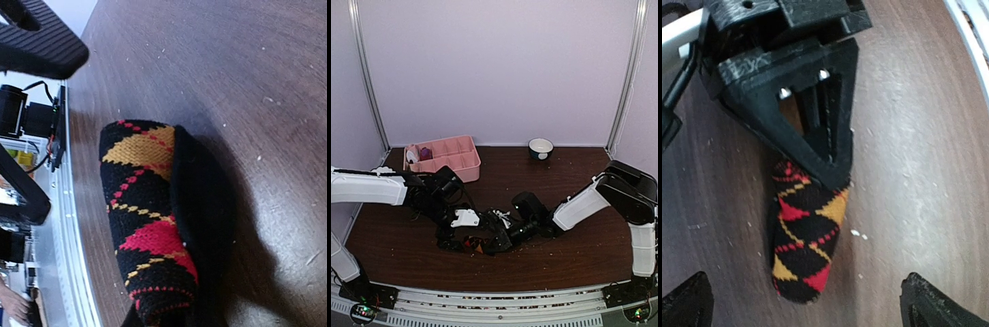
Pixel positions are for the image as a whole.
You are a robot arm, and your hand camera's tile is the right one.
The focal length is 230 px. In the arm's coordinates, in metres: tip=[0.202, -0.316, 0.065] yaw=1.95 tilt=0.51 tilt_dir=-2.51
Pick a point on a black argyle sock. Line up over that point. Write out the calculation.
Black argyle sock: pixel (808, 238)
Going straight down, the gripper lands at: (812, 270)
Gap right in the image ≈ -0.002 m
Gap up in the image ≈ 0.018 m
Image right, in the arm's axes = (cos(yaw), sin(yaw)) = (cos(1.95), sin(1.95)) = (-0.370, 0.929)
Image up, in the arm's axes = (-sin(yaw), cos(yaw)) = (-0.929, -0.370)
Move = gap right × image right + gap up × image up = -0.002 × (-0.370, 0.929) + 0.018 × (-0.929, -0.370) = (-0.016, -0.009) m
Goal = tip + move = (0.202, -0.316) + (-0.016, -0.009) = (0.186, -0.325) m
Length of the move = √((-0.016)² + (-0.009)²) = 0.018 m
Lined up before moving (within 0.02 m)? 0.018 < 0.02, so yes
